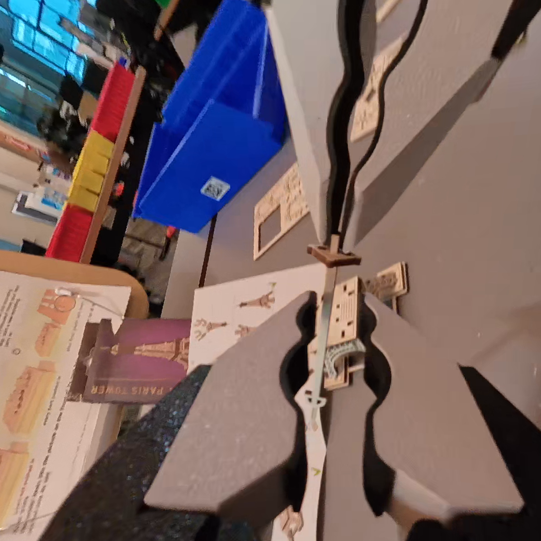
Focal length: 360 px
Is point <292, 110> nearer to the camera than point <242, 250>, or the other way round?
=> point <292, 110>
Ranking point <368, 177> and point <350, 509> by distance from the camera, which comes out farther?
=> point <350, 509>
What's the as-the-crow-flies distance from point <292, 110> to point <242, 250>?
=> 40.7 centimeters
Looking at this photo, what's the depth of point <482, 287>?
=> 20.6 centimeters
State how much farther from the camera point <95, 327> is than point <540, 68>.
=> 22.6 centimeters
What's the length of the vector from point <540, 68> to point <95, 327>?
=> 47.9 centimeters
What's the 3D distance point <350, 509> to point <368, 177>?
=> 22.2 centimeters
